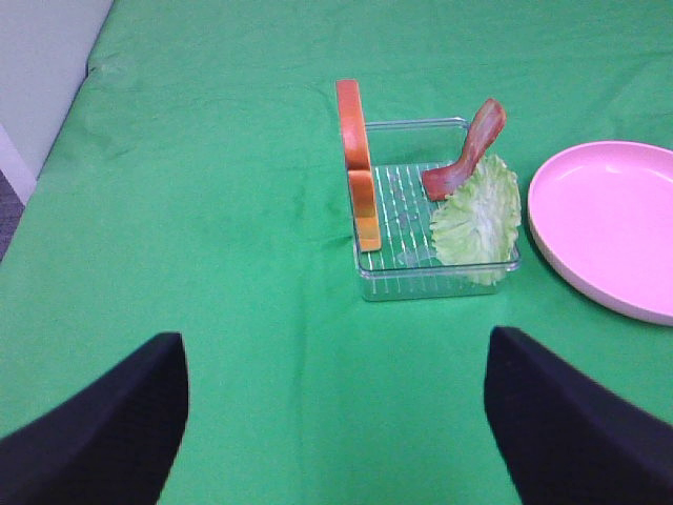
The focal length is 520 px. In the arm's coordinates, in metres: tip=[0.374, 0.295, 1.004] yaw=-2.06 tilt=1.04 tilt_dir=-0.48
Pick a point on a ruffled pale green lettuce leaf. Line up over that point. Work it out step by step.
Ruffled pale green lettuce leaf: at (473, 225)
Going straight down, the gripper lands: below the image
Error right in the image: about 0.134 m
Error up in the image: about 0.257 m
Image right, in the arm's axes = (cos(yaw), sin(yaw)) = (cos(-2.06), sin(-2.06)) = (-0.470, -0.883)
Image up, in the arm's axes = (-sin(yaw), cos(yaw)) = (0.883, -0.470)
Move = error right * image right + error up * image up = 0.134 * (-0.470, -0.883) + 0.257 * (0.883, -0.470) = (0.164, -0.239) m
Goal = tip + move = (0.374, 0.295) + (0.164, -0.239) = (0.538, 0.056) m
Distance to move = sqrt(0.164^2 + (-0.239)^2) = 0.290 m
Lined up already (within 0.02 m)? 0.290 >= 0.02, so no
